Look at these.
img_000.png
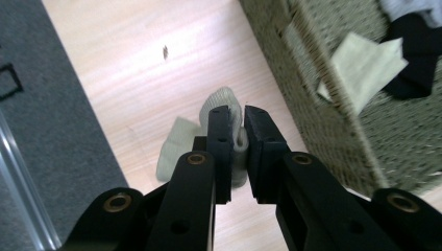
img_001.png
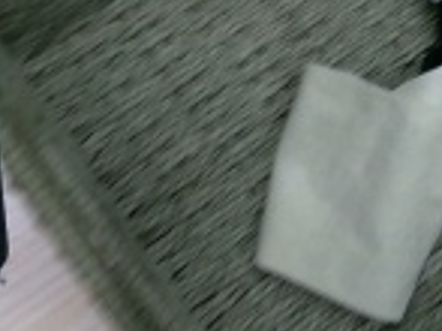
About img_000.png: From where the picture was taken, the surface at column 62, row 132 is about 35 in away.
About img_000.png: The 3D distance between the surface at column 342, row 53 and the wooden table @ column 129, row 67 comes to 10 in.
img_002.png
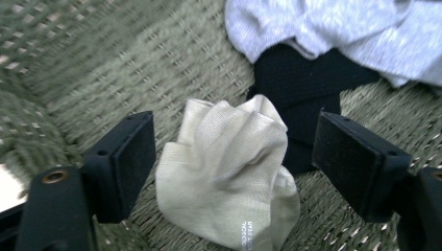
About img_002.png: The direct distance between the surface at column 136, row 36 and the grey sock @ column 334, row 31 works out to 6 in.
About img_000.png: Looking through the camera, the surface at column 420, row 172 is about 8 in away.
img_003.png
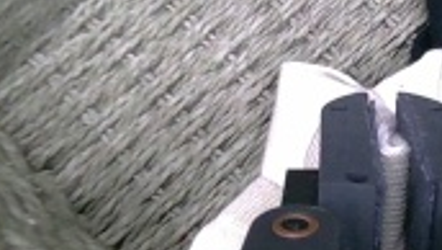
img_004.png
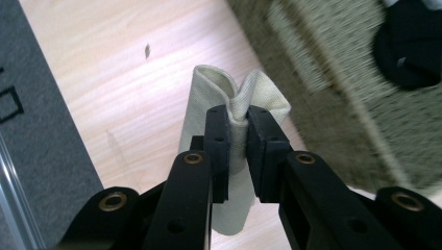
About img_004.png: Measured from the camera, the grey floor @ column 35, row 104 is 35 in away.
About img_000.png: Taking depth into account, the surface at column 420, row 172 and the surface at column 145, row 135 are 11 in apart.
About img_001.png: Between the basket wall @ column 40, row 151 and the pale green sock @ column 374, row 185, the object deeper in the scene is the pale green sock.
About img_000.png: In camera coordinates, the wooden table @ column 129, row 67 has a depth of 11 in.
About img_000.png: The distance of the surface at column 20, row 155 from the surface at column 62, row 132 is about 7 in.
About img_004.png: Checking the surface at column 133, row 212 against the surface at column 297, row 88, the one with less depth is the surface at column 133, row 212.
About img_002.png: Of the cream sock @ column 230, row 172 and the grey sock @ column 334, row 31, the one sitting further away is the grey sock.
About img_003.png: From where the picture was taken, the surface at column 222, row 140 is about 8 in away.
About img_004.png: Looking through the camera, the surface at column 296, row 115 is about 9 in away.
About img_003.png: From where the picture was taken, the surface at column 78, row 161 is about 9 in away.
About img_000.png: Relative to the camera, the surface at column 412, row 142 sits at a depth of 11 in.
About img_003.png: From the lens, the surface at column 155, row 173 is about 9 in away.
